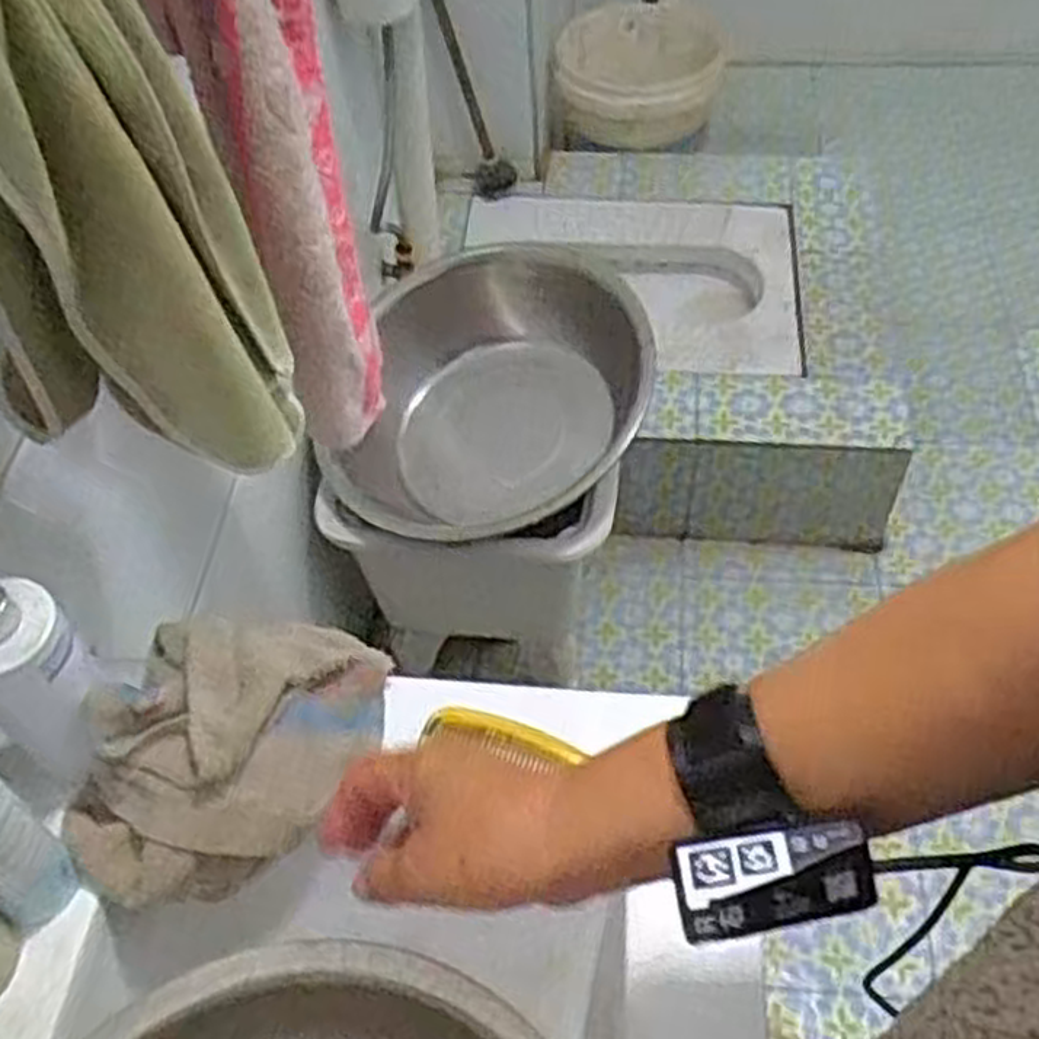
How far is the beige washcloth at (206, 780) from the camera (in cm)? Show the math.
Opposite edges: (91, 717), (381, 717)
True size ≈ 16.2 cm
Apparent size = 381 - 91 = 290 px
Focal length ≈ 1060 px
Distance = focal length * true size / apparent size = 1060 * 16.2 / 290 = 59.2 cm
